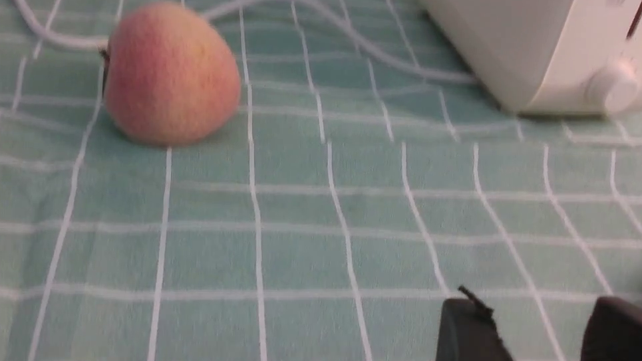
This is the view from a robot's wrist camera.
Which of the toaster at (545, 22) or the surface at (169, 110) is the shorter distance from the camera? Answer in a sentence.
Of the surface at (169, 110) and the toaster at (545, 22), the one nearer the lens is the surface at (169, 110).
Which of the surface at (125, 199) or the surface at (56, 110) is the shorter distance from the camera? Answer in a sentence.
Of the surface at (56, 110) and the surface at (125, 199), the one nearer the lens is the surface at (125, 199).
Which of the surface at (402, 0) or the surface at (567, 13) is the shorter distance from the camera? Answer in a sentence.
Of the surface at (567, 13) and the surface at (402, 0), the one nearer the lens is the surface at (567, 13).
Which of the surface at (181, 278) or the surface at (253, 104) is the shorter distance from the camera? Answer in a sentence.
Of the surface at (253, 104) and the surface at (181, 278), the one nearer the lens is the surface at (181, 278).
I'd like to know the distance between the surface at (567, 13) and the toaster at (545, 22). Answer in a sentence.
A string stretched from the surface at (567, 13) to the toaster at (545, 22) would measure 0.5 inches.
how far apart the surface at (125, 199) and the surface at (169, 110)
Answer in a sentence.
The actual distance between the surface at (125, 199) and the surface at (169, 110) is close to 2.1 inches.
